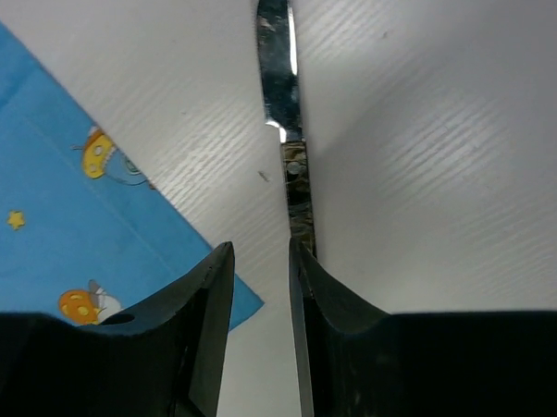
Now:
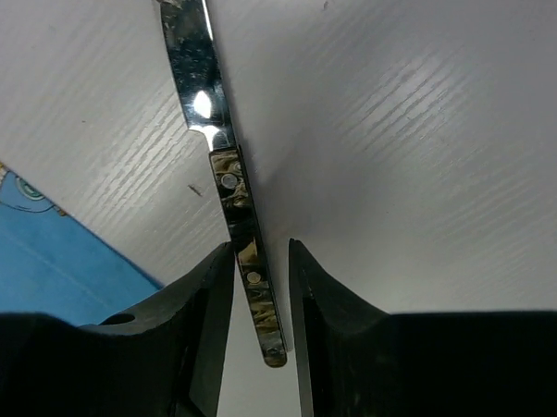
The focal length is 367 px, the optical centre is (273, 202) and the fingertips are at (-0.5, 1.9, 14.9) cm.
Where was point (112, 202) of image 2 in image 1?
[193, 182]
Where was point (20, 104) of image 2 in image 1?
[137, 96]
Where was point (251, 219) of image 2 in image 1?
[307, 203]
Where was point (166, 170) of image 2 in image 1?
[242, 157]
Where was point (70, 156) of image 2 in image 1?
[167, 140]
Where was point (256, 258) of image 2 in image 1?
[309, 237]
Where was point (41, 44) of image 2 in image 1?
[162, 52]
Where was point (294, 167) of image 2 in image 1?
[348, 162]
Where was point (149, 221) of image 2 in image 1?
[221, 200]
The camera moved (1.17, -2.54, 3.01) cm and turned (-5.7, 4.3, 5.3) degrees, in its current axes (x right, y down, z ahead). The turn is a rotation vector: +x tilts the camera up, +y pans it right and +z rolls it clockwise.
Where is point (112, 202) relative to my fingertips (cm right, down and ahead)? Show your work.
Match in image 1: (193, 182)
Lens distortion: small
With the camera's turn undone = (193, 182) rotated by (5.7, -4.3, -5.3) degrees = (159, 153)
Disparity in y = 153 - 202 = -49 px
Pixels from centre = 153 - 202 = -49 px
Depth = (focal length * move down - pixels from centre * move ahead) / disparity = (367 * (-2.54) - (-49) * 3.01) / (-49) = (-932.18 - (-147.49)) / (-49) = -784.69 / (-49) = 16.0 cm
Right of the camera = (x - centre x) * depth / focal length = (112 - 273) * 16.0 / 367 = -7.0 cm
Down from the camera = (y - centre y) * depth / focal length = (202 - 202) * 16.0 / 367 = 0.0 cm
Offset = (right, down, depth) - fingertips = (-7.0, 0.0, 16.0) - (-0.5, 1.9, 14.9) = (-6.5, -1.9, 1.1) cm
Would the fingertips close on that exact spot? no
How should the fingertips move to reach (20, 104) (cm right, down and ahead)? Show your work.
Match in image 1: (137, 96)
Lens distortion: small
With the camera's turn undone = (137, 96) rotated by (5.7, -4.3, -5.3) degrees = (88, 66)
Disparity in x = 88 - 20 = 68 px
Pixels from centre = 88 - 273 = -185 px
Depth = (focal length * move right - pixels from centre * move ahead) / disparity = (367 * 1.17 - (-185) * 3.01) / 68 = (429.39 - (-556.85)) / 68 = 986.24 / 68 = 14.5 cm
Right of the camera: about -10.1 cm
Down from the camera: about -4.0 cm
Offset = (right, down, depth) - fingertips = (-10.1, -4.0, 14.5) - (-0.5, 1.9, 14.9) = (-9.6, -5.9, -0.4) cm
Would the fingertips close on that exact spot? no
